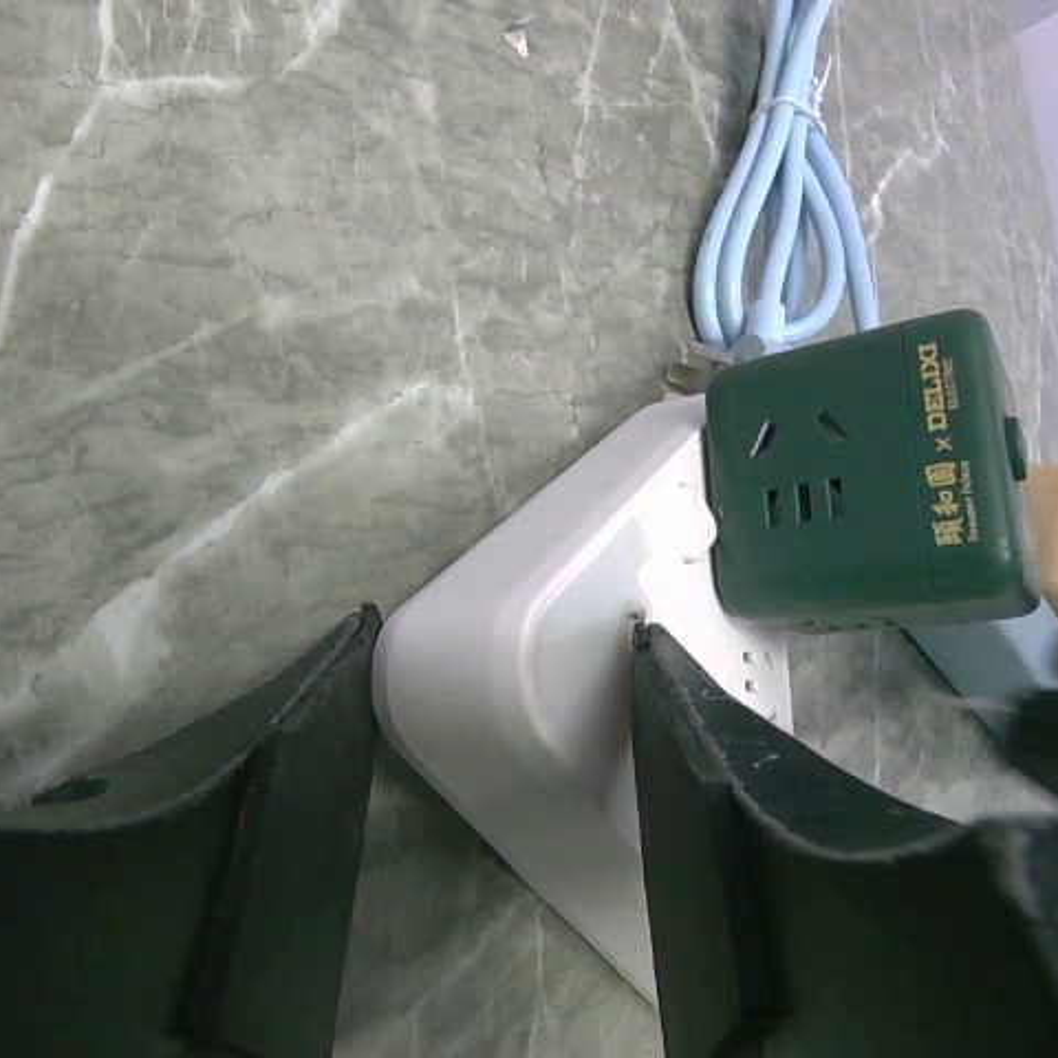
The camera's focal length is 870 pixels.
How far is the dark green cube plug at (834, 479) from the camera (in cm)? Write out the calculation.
Real size ≈ 5.8 cm
Edges: (711, 492), (1022, 460)
Size in the image = sqrt((1022 - 711)^2 + (492 - 460)^2) = 313 px
Depth = focal length * real size / size in the image = 870 * 5.8 / 313 = 16.1 cm
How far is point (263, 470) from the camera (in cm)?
15.6
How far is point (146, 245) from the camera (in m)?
0.148
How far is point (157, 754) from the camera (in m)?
0.087
